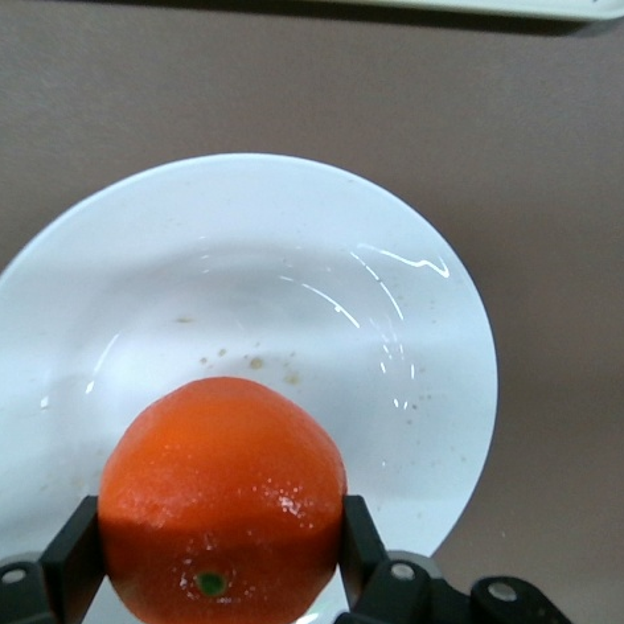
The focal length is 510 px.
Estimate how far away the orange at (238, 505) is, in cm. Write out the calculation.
Actual span ≈ 6.5 cm
Opposite edges: (98, 505), (341, 505)
Span in the image = 341 - 98 = 243 px
Depth = focal length · actual span / span in the image = 510 · 6.5 / 243 = 13.6 cm
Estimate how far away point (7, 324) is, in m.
0.19
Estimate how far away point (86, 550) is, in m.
0.14
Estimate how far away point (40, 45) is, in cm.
18.7
